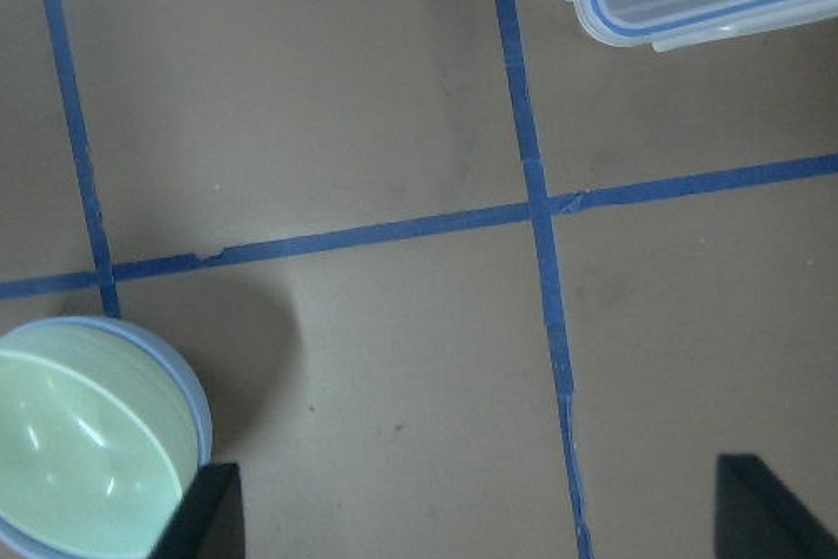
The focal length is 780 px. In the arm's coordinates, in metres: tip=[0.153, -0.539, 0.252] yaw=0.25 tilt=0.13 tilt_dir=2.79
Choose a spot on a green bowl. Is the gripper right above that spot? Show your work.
Green bowl: pixel (66, 429)
Going straight down, the gripper lands at: (493, 283)
Offset right in the picture ≈ -0.231 m
Offset up in the picture ≈ -0.073 m
Picture right, in the arm's axes = (cos(yaw), sin(yaw)) = (cos(0.25), sin(0.25)) = (0.969, 0.247)
Picture up, in the arm's axes = (-sin(yaw), cos(yaw)) = (-0.247, 0.969)
Move = offset right * picture right + offset up * picture up = -0.231 * (0.969, 0.247) + (-0.073) * (-0.247, 0.969) = (-0.206, -0.128) m
Goal = tip + move = (0.153, -0.539) + (-0.206, -0.128) = (-0.053, -0.667) m
Length of the move = sqrt((-0.206)^2 + (-0.128)^2) = 0.243 m
Lined up (within 0.02 m)? 0.243 >= 0.02, so no
